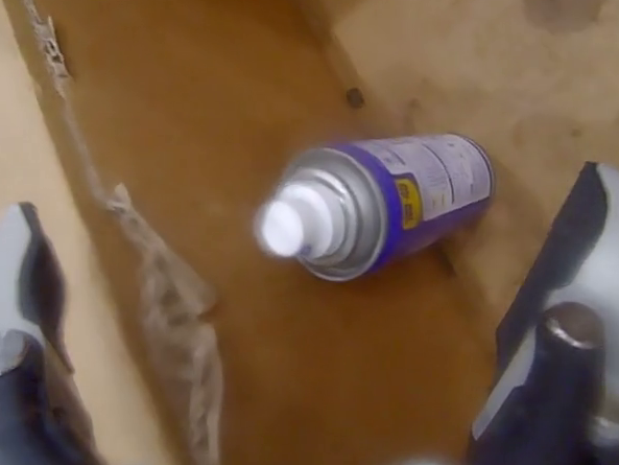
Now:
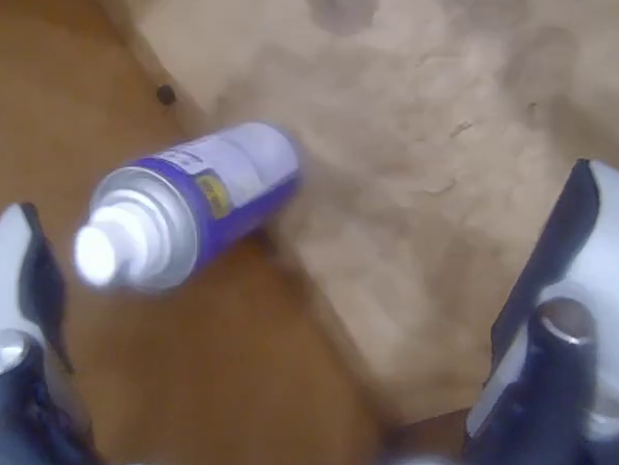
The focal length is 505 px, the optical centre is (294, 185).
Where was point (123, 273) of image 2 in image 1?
[306, 253]
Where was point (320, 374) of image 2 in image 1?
hidden
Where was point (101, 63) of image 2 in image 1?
[299, 61]
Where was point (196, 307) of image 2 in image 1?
[369, 309]
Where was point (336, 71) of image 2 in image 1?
[548, 74]
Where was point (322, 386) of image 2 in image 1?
hidden
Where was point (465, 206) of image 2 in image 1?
out of view
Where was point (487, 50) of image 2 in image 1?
out of view
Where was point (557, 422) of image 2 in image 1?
on the gripper
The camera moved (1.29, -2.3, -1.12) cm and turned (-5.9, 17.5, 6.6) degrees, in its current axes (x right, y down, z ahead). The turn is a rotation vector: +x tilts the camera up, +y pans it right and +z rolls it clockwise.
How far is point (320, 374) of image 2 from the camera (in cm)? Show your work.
In image 1: hidden, so can't triangulate
Depth ≈ 23.9 cm
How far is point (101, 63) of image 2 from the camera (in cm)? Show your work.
In image 1: (299, 61)
Lens distortion: small
Without the rotation = (299, 61) rotated by (5.9, -17.5, -6.6) degrees = (119, 6)
Disparity in y = 6 - 63 = -57 px
Pixels from centre = 6 - 185 = -179 px
Depth = (focal length · move down - pixels from centre · move ahead) / disparity = (505 · (-2.3) - (-179) · (-1.12)) / (-57) = (-1161.5 - 200.48) / (-57) = -1361.98 / (-57) = 23.9 cm
